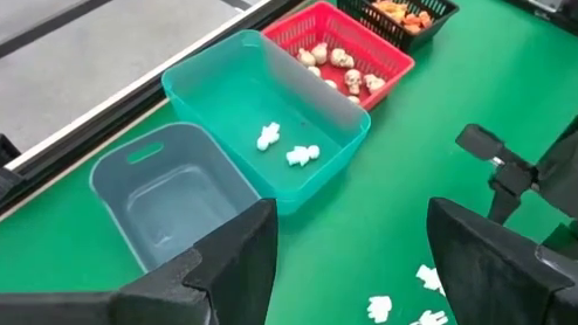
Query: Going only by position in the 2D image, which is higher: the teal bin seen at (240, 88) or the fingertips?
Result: the teal bin seen at (240, 88)
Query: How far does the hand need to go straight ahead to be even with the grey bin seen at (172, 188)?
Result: 23.8 cm
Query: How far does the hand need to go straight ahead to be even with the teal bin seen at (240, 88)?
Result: 35.7 cm
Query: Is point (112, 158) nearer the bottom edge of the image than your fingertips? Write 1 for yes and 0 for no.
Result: 0
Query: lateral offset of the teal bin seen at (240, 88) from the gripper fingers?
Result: 10.5 cm left
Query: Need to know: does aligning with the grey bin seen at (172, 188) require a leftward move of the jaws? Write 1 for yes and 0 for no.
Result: 1
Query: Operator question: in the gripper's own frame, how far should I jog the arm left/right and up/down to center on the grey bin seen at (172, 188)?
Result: 15.3 cm left and 10.5 cm down
